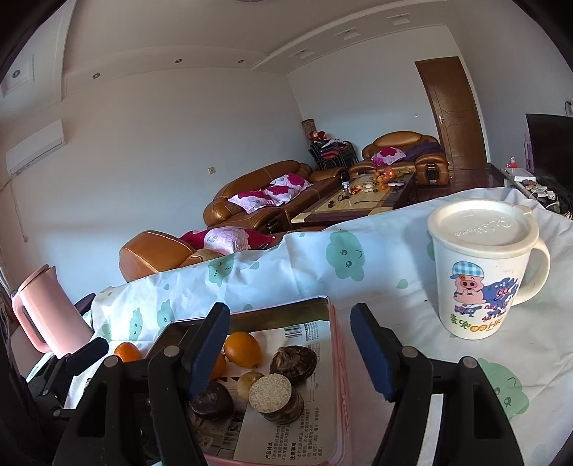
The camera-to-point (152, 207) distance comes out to 7.3ft.
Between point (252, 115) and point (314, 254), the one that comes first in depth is point (314, 254).
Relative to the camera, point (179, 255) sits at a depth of 3.9ft.
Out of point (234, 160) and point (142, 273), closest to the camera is point (142, 273).
